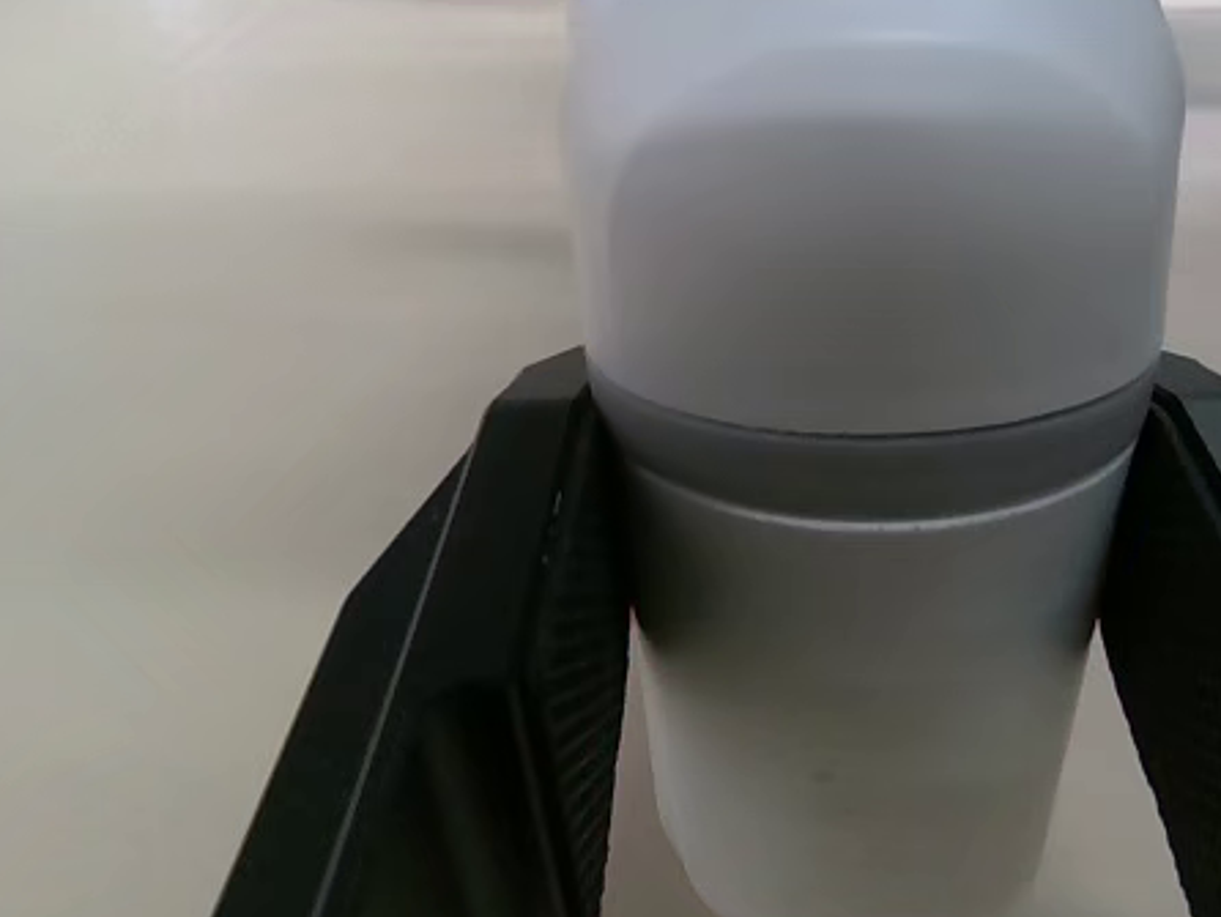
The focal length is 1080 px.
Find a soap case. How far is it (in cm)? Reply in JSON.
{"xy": [869, 340], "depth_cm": 6.5}
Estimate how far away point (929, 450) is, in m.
0.068
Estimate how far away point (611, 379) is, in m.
0.074
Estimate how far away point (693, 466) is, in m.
0.071
